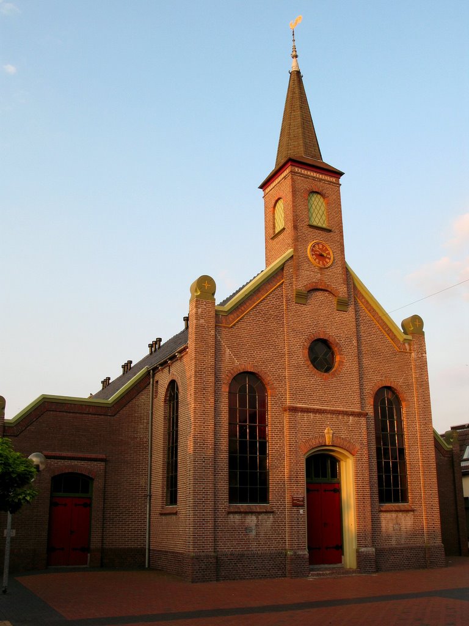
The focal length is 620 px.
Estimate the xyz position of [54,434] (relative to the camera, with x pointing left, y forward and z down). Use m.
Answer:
(6.44, 22.00, 4.35)

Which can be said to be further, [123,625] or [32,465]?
[32,465]

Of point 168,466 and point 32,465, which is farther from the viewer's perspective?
point 168,466

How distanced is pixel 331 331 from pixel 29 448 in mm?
11441

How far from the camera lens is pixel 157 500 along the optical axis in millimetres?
22078

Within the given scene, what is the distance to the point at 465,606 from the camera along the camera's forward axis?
41.3ft

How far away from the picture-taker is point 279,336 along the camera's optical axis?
69.9 ft

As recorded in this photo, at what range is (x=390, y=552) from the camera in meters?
21.2

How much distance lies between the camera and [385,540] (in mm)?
21188

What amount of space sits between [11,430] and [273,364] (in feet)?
30.7

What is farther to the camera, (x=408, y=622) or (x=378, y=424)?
(x=378, y=424)

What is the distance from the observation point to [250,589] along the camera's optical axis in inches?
633

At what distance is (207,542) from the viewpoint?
1819cm

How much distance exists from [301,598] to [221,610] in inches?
99.5

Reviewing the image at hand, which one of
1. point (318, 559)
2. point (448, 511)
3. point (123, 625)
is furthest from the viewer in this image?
point (448, 511)

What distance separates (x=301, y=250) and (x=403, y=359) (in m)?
5.90

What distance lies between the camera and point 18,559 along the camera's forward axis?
20250 mm

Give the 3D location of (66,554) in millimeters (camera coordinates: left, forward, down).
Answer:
(5792, 21234, 8315)

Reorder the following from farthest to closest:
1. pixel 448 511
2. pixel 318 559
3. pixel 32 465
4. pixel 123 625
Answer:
pixel 448 511, pixel 318 559, pixel 32 465, pixel 123 625

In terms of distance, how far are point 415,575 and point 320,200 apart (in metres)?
13.5

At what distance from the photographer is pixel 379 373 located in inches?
907

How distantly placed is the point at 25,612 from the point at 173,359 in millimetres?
10593

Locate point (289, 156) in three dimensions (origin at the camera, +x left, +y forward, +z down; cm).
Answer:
(-207, 2316, -586)
